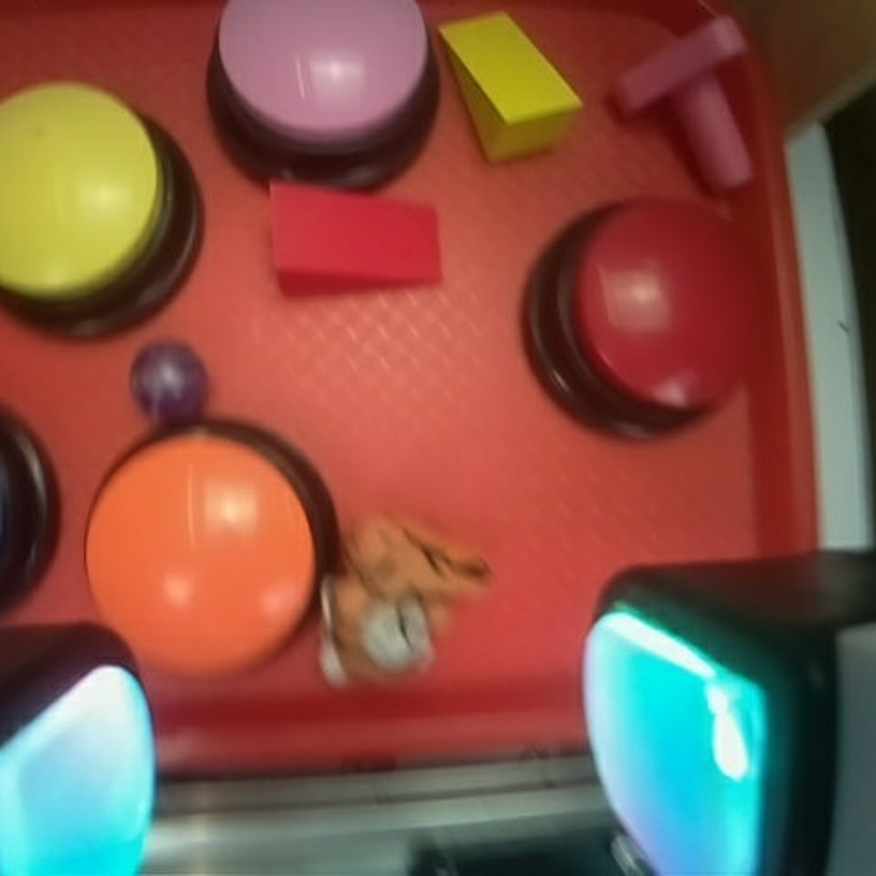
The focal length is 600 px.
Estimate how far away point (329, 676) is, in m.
0.20
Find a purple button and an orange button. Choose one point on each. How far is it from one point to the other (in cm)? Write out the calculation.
Purple button: pixel (325, 72), depth ≈ 19.7 cm
Orange button: pixel (201, 557), depth ≈ 18.3 cm
Difference across the image ≈ 16.4 cm
Depth difference = 19.7 − 18.3 = 1.4 cm
Straight-line distance = √(difference across the image² + depth difference²) = √(16.4² + 1.4²) = 16.5 cm
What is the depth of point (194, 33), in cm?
22.8
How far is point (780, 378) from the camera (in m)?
0.22
